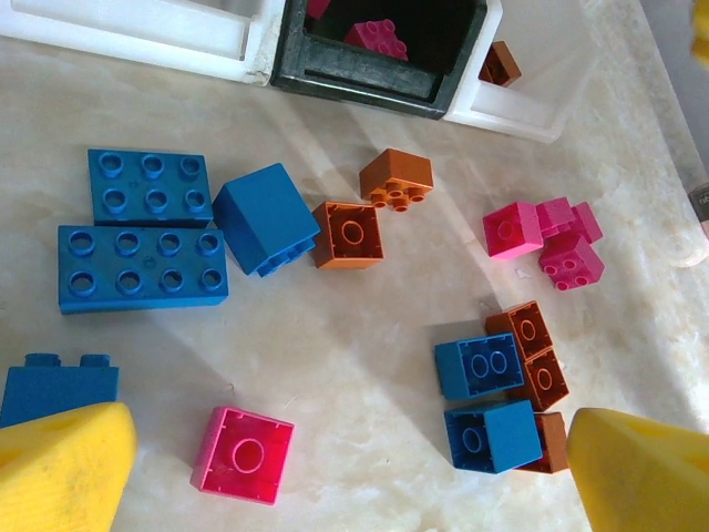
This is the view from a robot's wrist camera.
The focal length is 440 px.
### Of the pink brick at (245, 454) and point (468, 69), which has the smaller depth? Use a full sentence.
Between the pink brick at (245, 454) and point (468, 69), the one that comes first in depth is the pink brick at (245, 454).

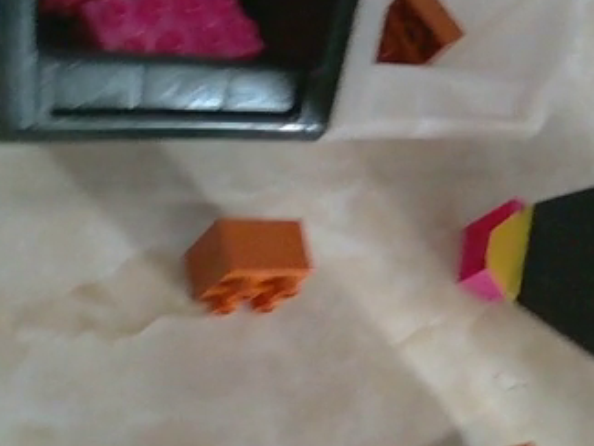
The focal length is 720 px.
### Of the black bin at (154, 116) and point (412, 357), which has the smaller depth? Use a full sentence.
Between the black bin at (154, 116) and point (412, 357), the one that comes first in depth is the black bin at (154, 116).

